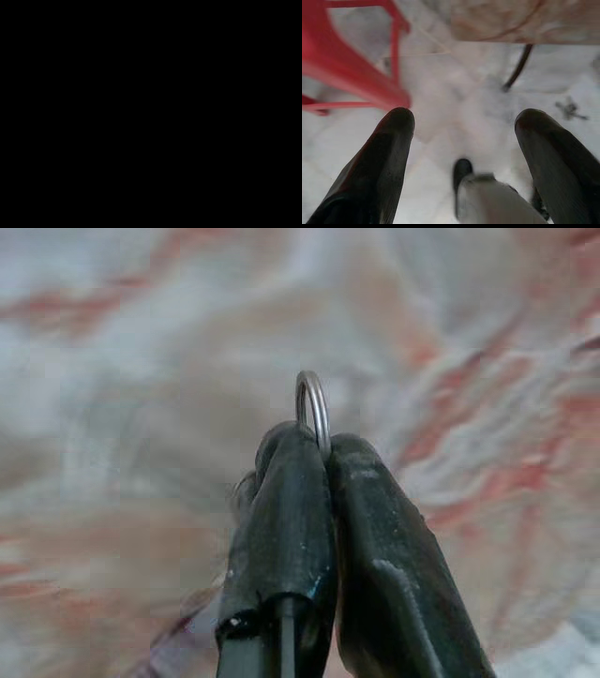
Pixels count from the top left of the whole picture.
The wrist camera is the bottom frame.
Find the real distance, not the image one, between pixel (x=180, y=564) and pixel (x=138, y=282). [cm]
18.4 cm.

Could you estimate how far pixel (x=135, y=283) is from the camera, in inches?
6.6 in.

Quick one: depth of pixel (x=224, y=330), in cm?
19.0 cm.

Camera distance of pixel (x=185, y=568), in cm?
26.8 cm.

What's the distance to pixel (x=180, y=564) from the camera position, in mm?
264 mm.

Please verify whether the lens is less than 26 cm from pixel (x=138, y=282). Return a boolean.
True

